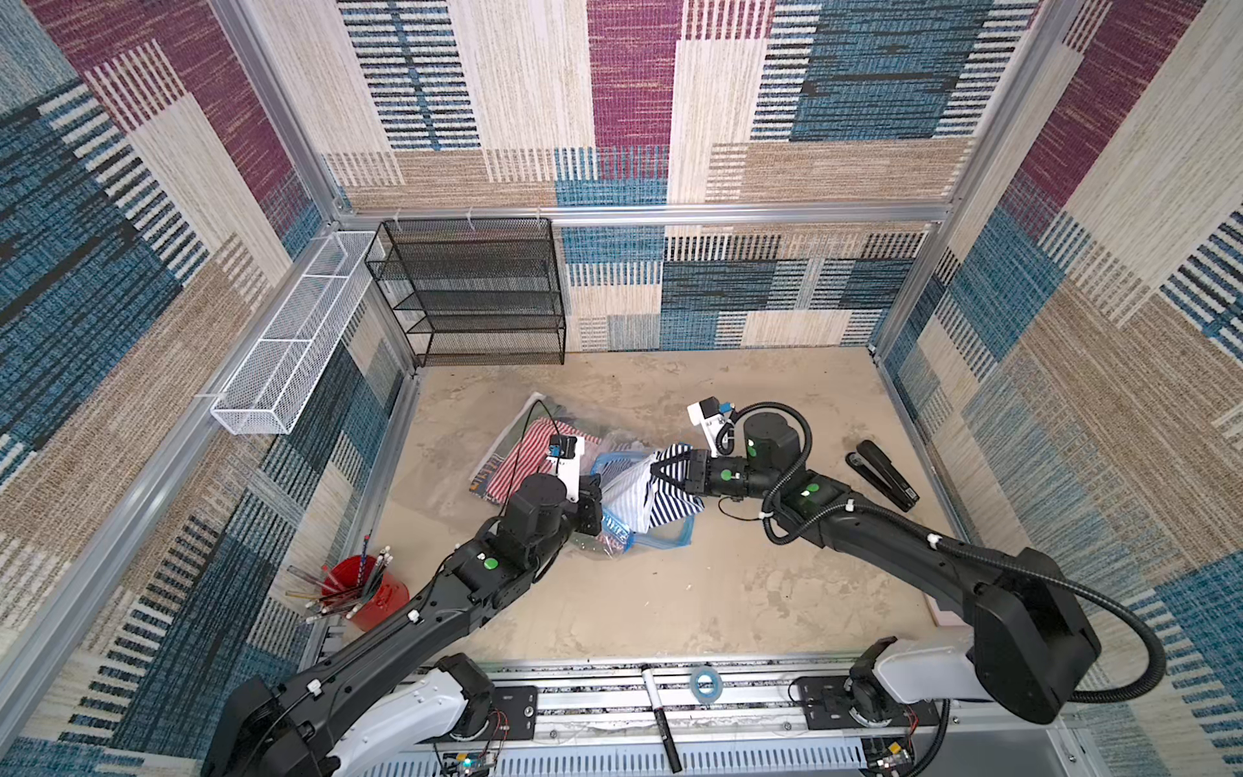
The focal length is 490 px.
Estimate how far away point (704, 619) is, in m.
0.837
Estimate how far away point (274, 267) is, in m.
0.800
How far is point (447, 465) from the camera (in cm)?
104.3
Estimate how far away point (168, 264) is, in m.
0.611
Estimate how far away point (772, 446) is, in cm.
62.3
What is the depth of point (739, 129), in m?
0.854
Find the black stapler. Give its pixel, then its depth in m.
(867, 460), 0.989 m
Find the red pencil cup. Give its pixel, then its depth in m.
(362, 588), 0.803 m
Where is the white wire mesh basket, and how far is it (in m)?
(269, 390), 0.717 m
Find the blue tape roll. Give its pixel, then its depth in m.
(706, 684), 0.784 m
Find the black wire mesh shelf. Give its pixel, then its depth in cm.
(454, 285), 110.2 cm
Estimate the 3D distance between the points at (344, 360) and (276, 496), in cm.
31.0
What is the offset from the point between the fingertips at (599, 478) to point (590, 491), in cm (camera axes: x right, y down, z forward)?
-0.7, 0.2, -9.9
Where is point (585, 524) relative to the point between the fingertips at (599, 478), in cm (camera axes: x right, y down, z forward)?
-1.5, 5.1, -8.9
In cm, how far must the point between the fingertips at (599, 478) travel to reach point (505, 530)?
22.5
